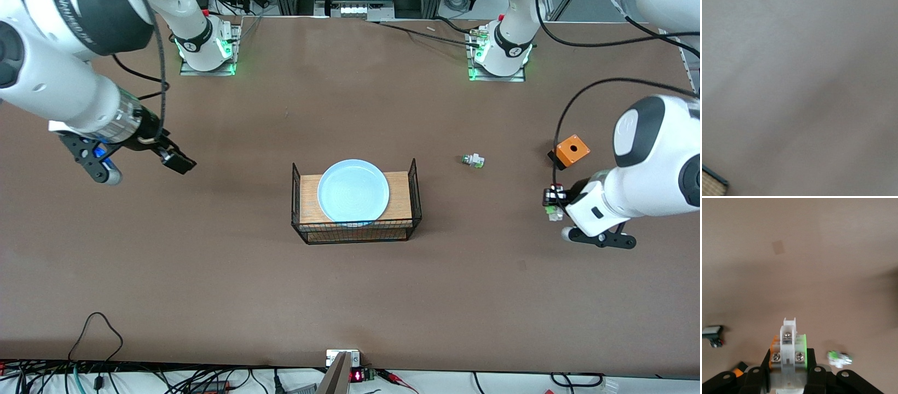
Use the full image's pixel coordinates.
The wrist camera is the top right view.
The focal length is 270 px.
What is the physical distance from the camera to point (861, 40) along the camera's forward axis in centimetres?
50.8

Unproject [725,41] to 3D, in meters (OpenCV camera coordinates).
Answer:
(-0.133, -0.099, 0.491)

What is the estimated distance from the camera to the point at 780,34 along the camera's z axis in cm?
49.5

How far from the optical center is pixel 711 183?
0.513 metres

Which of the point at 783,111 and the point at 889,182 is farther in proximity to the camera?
the point at 889,182

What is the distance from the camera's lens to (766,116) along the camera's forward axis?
52.2cm

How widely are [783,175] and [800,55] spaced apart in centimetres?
24.4

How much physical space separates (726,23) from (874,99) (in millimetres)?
306

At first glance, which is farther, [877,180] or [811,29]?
[877,180]

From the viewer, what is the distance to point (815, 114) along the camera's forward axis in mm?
528

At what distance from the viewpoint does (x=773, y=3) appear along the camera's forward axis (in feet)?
1.592

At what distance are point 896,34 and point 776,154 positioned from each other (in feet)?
1.059

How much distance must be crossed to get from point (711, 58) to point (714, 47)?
0.021 meters

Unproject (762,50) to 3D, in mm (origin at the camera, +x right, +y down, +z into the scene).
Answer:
(-69, -84, 499)

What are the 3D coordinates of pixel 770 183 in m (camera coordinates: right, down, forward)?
(-0.061, 0.176, 0.548)

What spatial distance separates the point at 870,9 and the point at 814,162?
307 mm

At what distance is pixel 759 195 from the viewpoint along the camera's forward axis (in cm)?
55.2

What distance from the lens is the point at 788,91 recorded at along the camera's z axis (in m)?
0.516

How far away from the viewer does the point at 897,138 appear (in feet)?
1.802

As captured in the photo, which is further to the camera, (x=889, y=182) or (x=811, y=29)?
(x=889, y=182)

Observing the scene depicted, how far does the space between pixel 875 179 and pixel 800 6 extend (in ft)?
1.228
